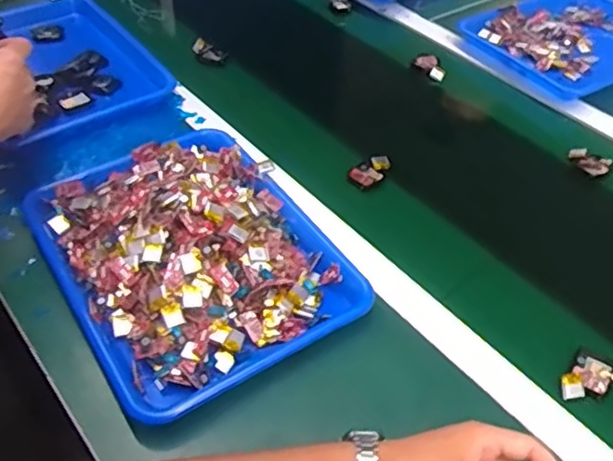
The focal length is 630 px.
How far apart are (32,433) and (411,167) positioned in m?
1.152

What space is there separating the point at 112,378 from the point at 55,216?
0.693 ft

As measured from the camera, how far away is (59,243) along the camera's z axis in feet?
2.110

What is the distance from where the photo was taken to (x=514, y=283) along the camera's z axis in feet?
2.165

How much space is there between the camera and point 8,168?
0.734 meters

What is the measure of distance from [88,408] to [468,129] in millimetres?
1189

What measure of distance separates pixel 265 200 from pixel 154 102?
242mm

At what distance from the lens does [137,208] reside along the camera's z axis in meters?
0.623

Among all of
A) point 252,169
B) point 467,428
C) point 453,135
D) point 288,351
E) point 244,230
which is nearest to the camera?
point 467,428

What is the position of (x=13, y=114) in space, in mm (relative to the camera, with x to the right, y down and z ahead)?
(-273, -108, 588)

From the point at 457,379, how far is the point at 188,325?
0.253m

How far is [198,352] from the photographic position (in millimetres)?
555

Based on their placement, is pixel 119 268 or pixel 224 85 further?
pixel 224 85

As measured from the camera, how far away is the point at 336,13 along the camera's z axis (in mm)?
1061

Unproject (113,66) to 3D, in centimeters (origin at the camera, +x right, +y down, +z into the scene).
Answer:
(-27.2, -23.1, 88.9)

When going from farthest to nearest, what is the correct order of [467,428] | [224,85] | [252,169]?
1. [224,85]
2. [252,169]
3. [467,428]

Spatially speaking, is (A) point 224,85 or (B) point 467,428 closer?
(B) point 467,428

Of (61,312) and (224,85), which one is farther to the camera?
(224,85)

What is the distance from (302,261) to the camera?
637 mm

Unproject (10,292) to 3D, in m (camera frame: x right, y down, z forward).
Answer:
(-0.289, 0.060, 0.617)

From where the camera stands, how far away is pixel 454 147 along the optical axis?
155.0 centimetres

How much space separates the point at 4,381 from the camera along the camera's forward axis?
2.457 ft

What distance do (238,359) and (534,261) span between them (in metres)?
0.450
